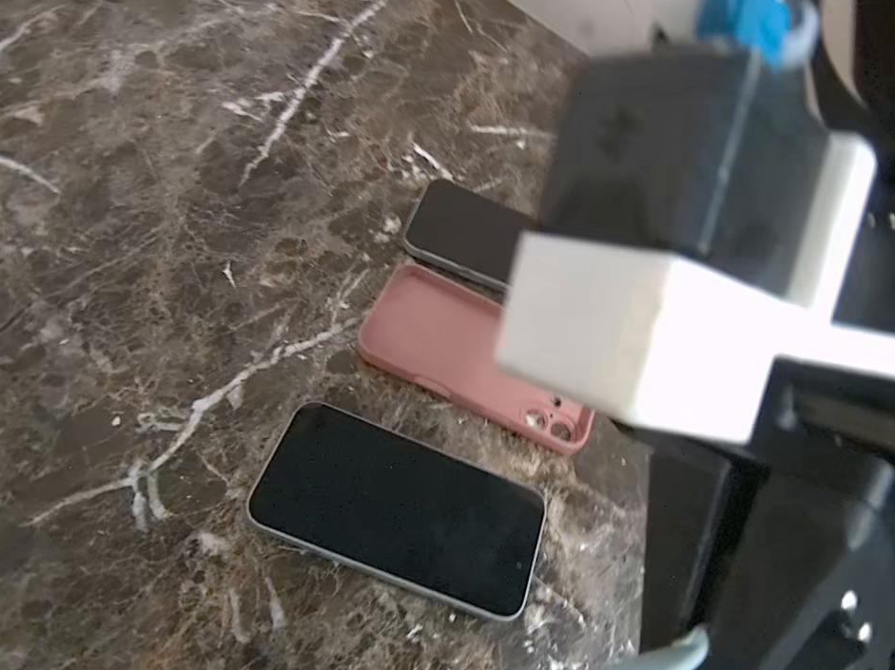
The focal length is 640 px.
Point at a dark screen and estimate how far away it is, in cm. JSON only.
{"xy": [397, 508], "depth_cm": 33.5}
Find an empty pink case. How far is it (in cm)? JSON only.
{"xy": [476, 364], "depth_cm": 39.3}
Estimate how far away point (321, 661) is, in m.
0.296
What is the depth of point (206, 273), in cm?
37.5
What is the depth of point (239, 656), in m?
0.287
